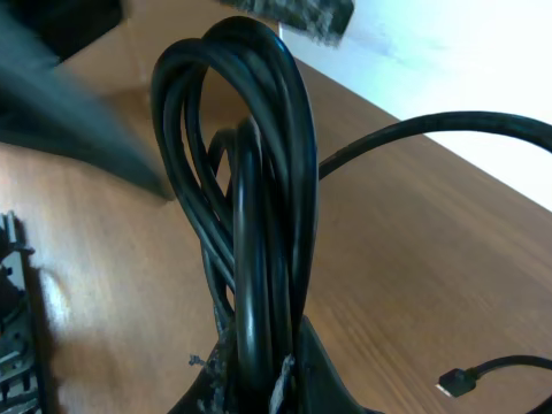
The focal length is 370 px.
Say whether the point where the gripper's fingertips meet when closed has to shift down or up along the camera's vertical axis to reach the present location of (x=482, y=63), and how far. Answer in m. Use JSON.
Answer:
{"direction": "up", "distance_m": 0.271}

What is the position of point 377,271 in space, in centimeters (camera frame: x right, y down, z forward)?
(14.3, 9.1, 52.4)

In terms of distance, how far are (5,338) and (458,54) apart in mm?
785

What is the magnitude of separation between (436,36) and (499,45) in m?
0.118

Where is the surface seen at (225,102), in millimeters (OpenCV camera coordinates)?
(-117, -243, 871)

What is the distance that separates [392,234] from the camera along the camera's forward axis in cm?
57.4

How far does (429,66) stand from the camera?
701 mm

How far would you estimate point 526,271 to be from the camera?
51.9cm

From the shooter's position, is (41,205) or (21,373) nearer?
(21,373)

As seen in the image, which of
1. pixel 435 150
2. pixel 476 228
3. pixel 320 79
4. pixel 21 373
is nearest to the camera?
pixel 21 373

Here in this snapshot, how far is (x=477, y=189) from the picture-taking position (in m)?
0.646

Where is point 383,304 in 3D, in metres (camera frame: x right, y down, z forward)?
(0.140, 0.126, 0.486)

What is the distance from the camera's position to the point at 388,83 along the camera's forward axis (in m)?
0.803

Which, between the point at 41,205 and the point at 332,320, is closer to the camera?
the point at 332,320

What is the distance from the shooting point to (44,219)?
610mm

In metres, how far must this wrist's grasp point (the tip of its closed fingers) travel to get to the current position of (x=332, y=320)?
0.397

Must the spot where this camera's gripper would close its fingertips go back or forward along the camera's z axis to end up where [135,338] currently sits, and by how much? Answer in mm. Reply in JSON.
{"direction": "forward", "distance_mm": 361}

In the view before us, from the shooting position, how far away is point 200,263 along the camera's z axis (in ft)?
1.766

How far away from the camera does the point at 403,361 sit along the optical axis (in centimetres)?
43.2

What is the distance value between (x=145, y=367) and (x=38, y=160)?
20.39 inches

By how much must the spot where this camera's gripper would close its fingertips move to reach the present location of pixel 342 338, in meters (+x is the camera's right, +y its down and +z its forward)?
(0.081, 0.125, 0.357)

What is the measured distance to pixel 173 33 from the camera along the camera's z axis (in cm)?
92.2

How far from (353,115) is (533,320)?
0.523 metres

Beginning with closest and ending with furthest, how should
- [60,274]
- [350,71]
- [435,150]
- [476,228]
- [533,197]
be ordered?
[60,274] < [476,228] < [533,197] < [435,150] < [350,71]

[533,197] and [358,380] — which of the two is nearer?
[358,380]

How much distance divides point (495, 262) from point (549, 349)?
127mm
